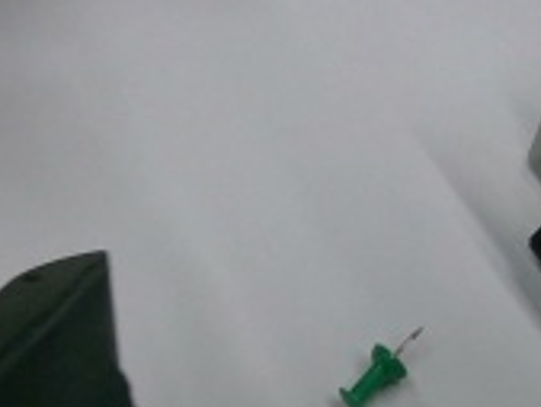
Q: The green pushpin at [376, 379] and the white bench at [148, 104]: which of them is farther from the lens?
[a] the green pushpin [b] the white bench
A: b
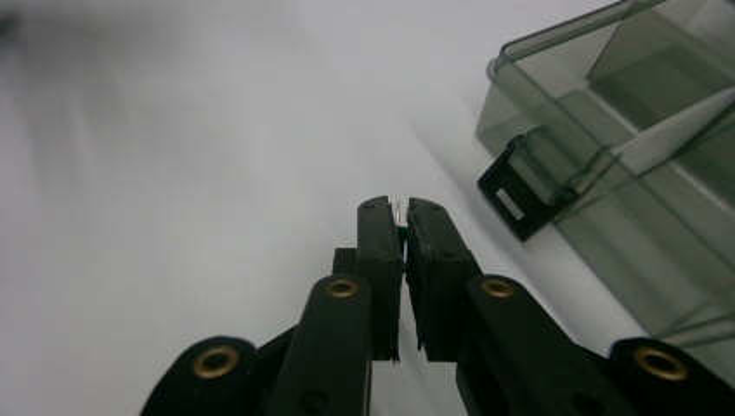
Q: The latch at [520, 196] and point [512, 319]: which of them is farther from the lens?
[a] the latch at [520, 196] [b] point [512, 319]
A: a
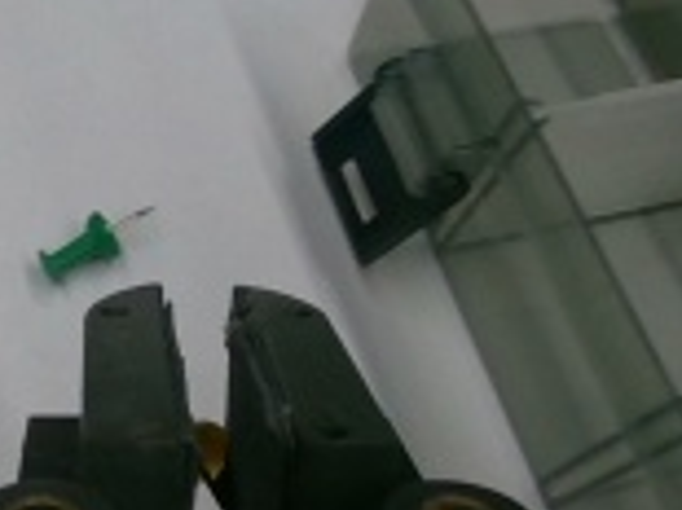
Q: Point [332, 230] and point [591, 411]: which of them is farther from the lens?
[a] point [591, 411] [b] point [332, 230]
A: b
